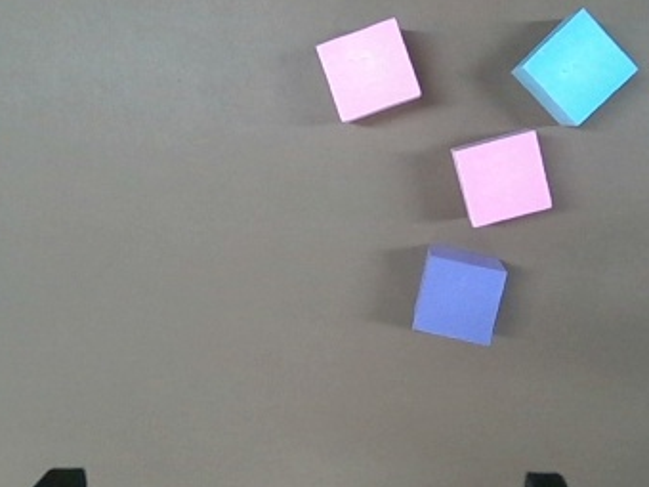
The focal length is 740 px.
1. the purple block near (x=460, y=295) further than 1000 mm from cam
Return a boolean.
false
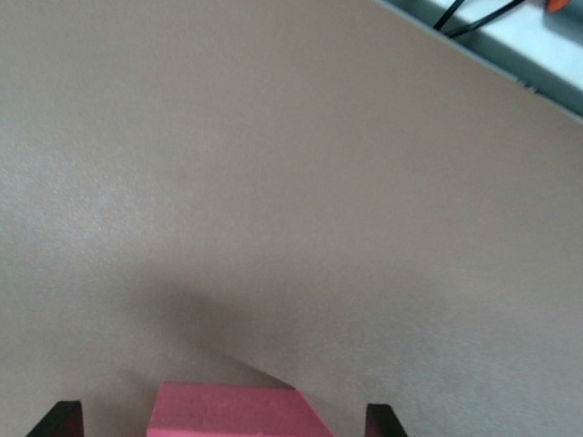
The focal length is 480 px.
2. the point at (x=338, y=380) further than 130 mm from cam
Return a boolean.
true
